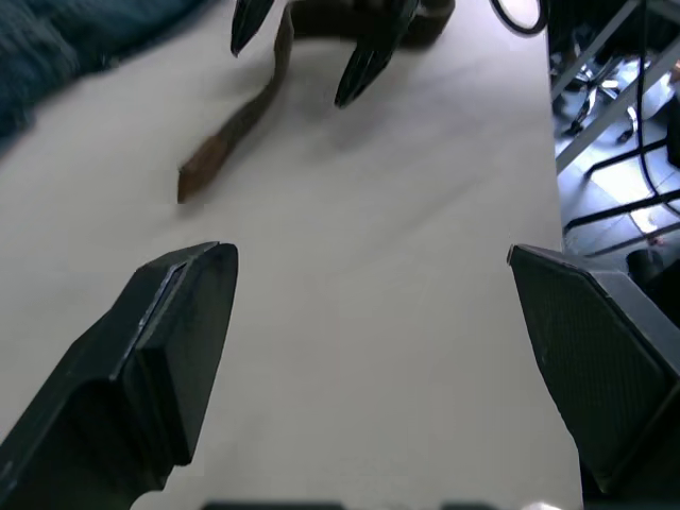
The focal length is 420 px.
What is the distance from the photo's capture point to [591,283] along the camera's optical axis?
2.77 inches

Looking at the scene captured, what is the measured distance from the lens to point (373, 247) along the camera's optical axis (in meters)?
0.228

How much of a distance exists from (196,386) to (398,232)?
18.1cm

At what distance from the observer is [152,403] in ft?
0.203

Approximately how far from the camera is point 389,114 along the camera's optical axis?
0.999 ft

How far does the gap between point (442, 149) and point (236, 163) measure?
0.476 feet

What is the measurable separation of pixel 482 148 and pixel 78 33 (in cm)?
28.7

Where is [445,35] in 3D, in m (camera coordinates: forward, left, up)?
(0.402, -0.103, 0.212)

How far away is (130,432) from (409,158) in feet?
0.824

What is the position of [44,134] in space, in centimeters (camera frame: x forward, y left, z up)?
(22.9, 16.3, 6.6)

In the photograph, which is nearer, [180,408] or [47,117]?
[180,408]

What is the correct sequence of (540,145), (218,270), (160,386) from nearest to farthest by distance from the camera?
1. (160,386)
2. (218,270)
3. (540,145)

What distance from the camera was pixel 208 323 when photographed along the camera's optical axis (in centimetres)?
7.9

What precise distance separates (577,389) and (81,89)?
0.299 m

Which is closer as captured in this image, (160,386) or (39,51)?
(160,386)

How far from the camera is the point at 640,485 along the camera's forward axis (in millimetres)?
62

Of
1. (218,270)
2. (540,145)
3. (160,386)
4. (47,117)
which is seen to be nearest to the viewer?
(160,386)

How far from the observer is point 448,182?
0.277 meters

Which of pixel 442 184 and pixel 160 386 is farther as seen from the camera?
pixel 442 184

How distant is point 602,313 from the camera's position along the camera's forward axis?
2.63 inches

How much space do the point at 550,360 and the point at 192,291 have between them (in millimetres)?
69

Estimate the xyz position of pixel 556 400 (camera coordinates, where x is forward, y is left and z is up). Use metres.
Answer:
(0.081, -0.042, -0.028)

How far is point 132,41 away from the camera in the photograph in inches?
11.34
